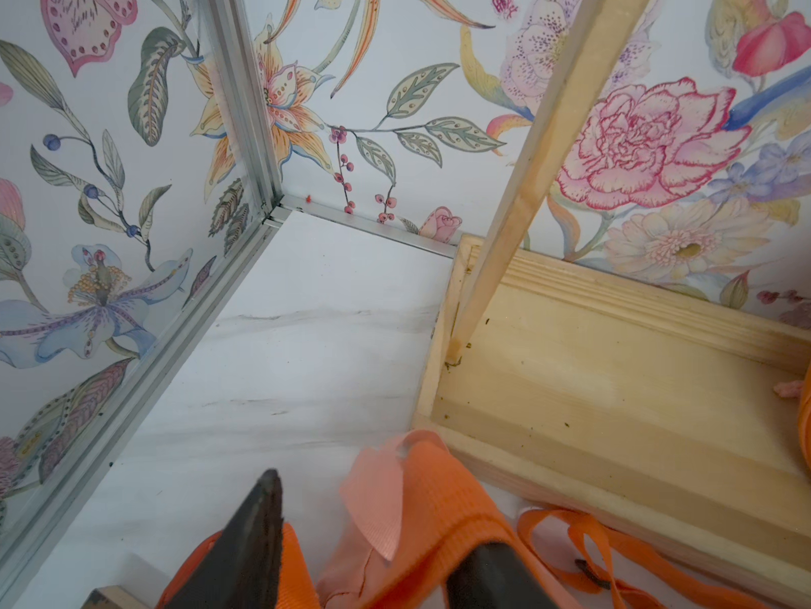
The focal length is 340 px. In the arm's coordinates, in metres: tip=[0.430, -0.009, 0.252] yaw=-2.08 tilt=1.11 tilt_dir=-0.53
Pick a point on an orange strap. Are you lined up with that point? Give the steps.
Orange strap: pixel (439, 505)
Going straight down, the gripper lands at: (355, 544)
Offset right in the image ≈ 0.016 m
Offset up in the image ≈ -0.007 m, ignoring height (the point only appears above the landing spot because of the viewpoint)
Image right, in the arm's axes = (cos(yaw), sin(yaw)) = (cos(-2.08), sin(-2.08)) = (-0.487, -0.873)
Image up, in the arm's axes = (-sin(yaw), cos(yaw)) = (0.873, -0.487)
Move = offset right * image right + offset up * image up = 0.016 * (-0.487, -0.873) + (-0.007) * (0.873, -0.487) = (-0.014, -0.011) m
Goal = tip + move = (0.430, -0.009) + (-0.014, -0.011) = (0.416, -0.020) m
Distance to move = sqrt((-0.014)^2 + (-0.011)^2) = 0.018 m
Lined up (within 0.02 m)? 0.018 < 0.02, so yes
